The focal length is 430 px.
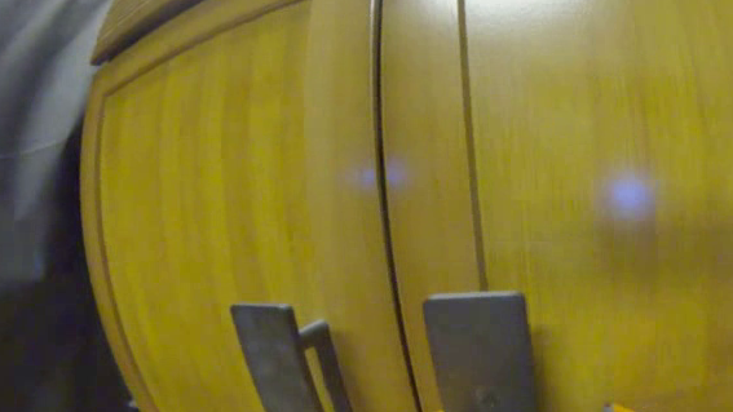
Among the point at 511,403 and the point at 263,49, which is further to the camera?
the point at 263,49

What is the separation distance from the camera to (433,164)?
155mm

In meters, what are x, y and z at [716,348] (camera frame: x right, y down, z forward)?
(0.131, 0.064, 0.108)

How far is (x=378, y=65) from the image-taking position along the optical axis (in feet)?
0.552

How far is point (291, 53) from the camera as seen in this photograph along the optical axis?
0.636ft

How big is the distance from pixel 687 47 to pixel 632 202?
0.249 feet

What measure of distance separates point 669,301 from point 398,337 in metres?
0.109

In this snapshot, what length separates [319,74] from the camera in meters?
0.178

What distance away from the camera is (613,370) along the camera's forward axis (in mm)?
129

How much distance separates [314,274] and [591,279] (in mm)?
117

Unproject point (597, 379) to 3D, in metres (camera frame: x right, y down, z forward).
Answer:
(0.087, 0.079, 0.132)

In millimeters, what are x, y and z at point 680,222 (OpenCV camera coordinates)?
(111, 5, 117)

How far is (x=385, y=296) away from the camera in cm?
16.4

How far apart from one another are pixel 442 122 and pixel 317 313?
4.27 inches

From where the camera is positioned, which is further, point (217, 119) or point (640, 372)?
point (217, 119)

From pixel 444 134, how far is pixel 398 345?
0.317ft

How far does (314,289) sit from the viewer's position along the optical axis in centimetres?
18.7

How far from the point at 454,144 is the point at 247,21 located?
0.512ft

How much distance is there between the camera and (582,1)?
0.132 meters

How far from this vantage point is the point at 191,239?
231mm

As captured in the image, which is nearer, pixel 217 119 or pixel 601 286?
pixel 601 286
